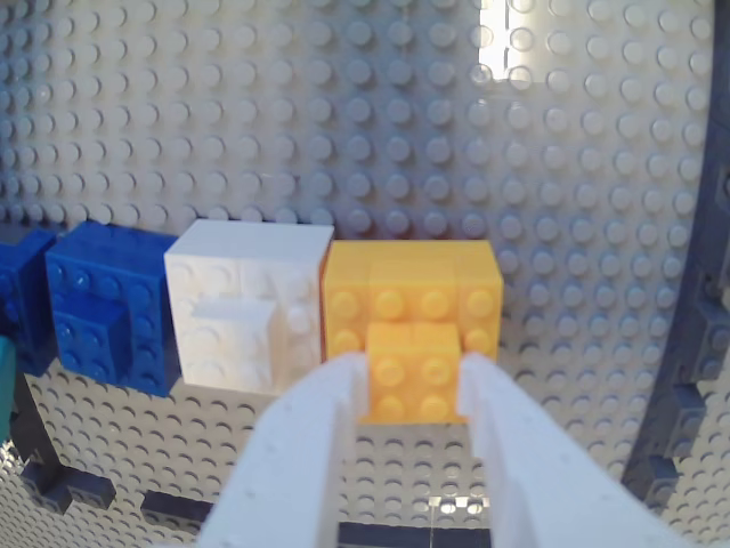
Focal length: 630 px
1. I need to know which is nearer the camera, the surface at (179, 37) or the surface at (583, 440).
The surface at (179, 37).
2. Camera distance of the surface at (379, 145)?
5.0 inches.
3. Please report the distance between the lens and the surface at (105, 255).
4.9 inches.
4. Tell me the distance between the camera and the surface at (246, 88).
4.9 inches.
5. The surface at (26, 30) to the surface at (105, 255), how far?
2.6 inches.
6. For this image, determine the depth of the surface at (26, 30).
4.7 inches.
